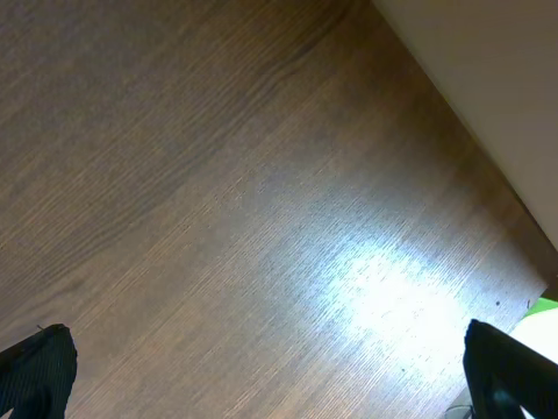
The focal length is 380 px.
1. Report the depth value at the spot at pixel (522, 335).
17.9 inches
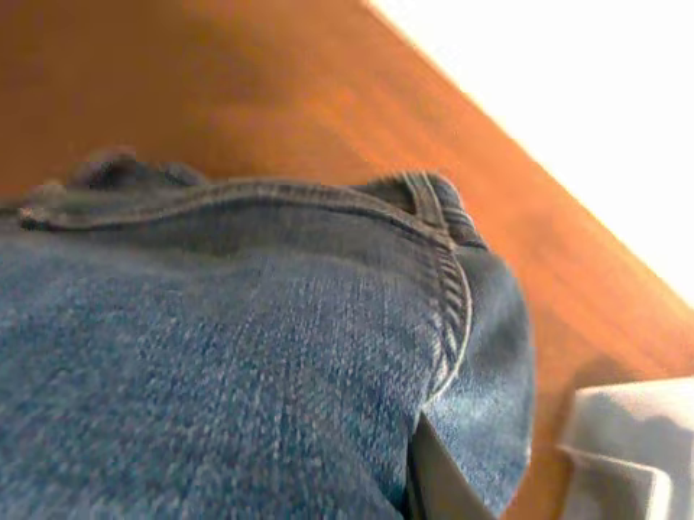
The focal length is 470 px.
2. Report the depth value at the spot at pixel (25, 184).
11.4 inches
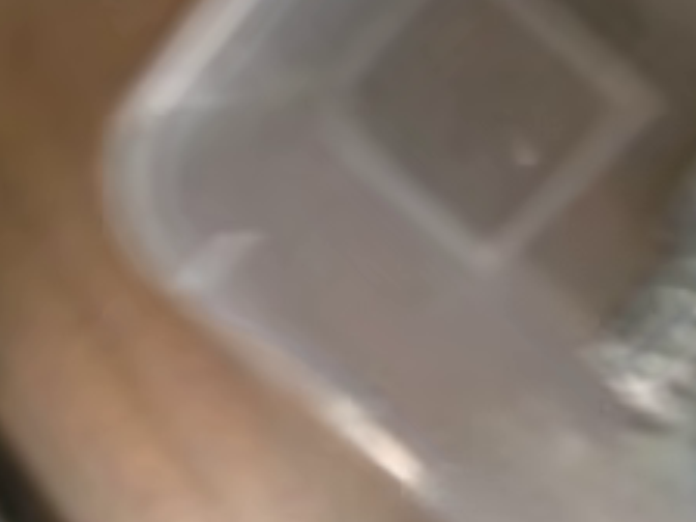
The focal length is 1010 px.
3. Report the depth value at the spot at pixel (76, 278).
14.4 inches
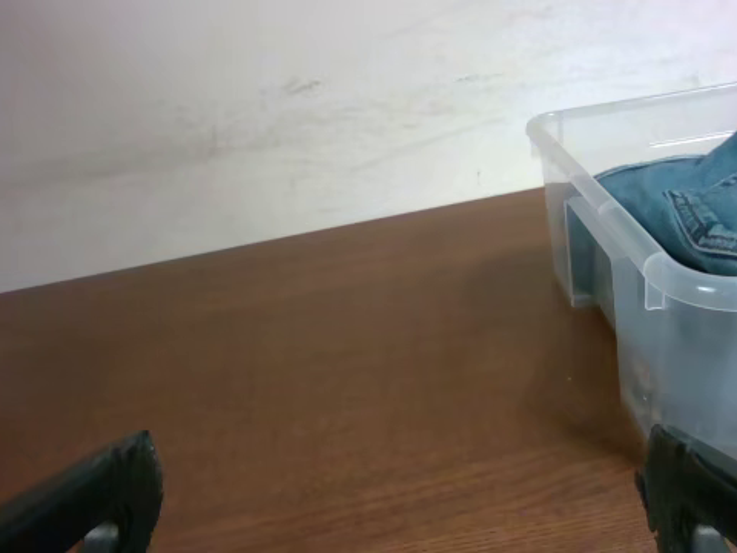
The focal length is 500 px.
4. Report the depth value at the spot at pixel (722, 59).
21.7 inches
